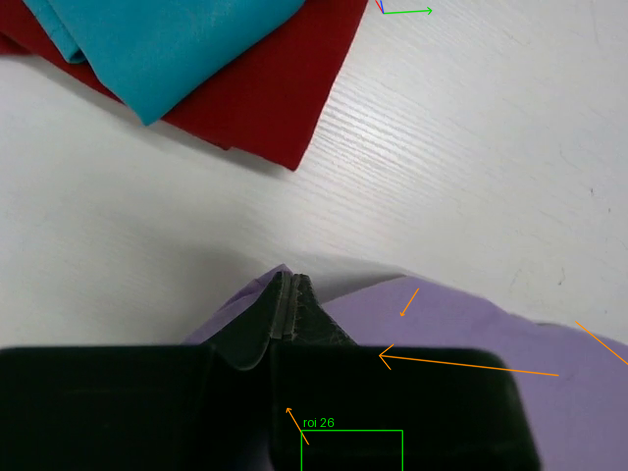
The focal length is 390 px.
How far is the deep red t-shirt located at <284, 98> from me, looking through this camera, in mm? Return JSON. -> {"answer_mm": 165}
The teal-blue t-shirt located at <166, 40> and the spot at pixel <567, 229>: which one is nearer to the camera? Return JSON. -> {"answer": "teal-blue t-shirt located at <166, 40>"}
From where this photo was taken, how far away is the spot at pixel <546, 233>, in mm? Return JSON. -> {"answer_mm": 236}
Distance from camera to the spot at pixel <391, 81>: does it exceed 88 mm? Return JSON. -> {"answer": true}
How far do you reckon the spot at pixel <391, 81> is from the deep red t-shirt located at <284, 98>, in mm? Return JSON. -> {"answer_mm": 73}
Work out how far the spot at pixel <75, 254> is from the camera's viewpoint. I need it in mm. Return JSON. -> {"answer_mm": 198}
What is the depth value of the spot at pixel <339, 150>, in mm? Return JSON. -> {"answer_mm": 208}
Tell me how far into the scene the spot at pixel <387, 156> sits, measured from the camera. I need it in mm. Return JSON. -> {"answer_mm": 213}
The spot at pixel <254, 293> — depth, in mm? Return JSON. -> {"answer_mm": 214}
